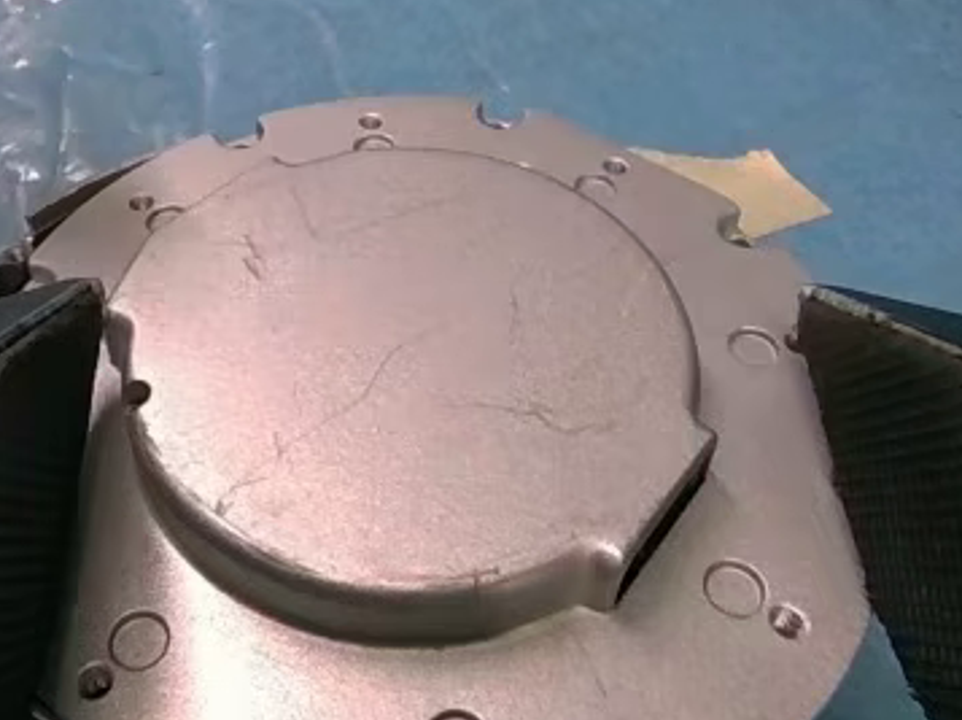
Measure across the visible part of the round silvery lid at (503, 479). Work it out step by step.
Actual span ≈ 6.4 cm
Endpoints: (87, 490), (826, 471)
Span in the image = √((826 − 87)² + (490 − 471)²) = 739 px
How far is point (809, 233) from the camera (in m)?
0.177
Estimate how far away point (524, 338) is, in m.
0.094
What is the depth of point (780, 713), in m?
0.075
